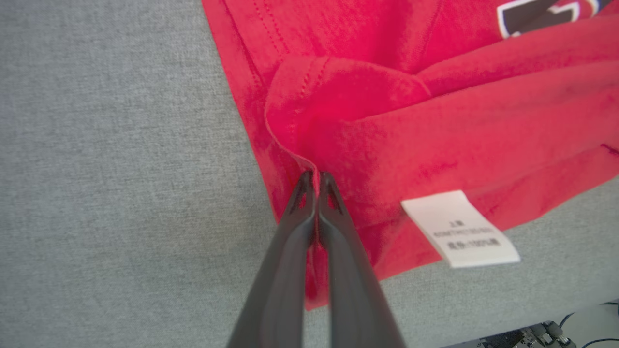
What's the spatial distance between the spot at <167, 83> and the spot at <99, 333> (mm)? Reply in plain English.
Straight-line distance, the spot at <167, 83> to the spot at <99, 333>: 154 mm.
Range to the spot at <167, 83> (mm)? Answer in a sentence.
Measured from the camera, the spot at <167, 83> is 112 mm away.
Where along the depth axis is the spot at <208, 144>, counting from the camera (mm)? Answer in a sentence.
The depth of the spot at <208, 144> is 118 mm.
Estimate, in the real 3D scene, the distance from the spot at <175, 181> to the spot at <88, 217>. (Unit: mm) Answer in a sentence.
A string stretched from the spot at <175, 181> to the spot at <88, 217> would measure 51 mm.
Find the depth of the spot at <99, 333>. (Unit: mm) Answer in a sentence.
From where the picture was taken, the spot at <99, 333> is about 133 mm away.
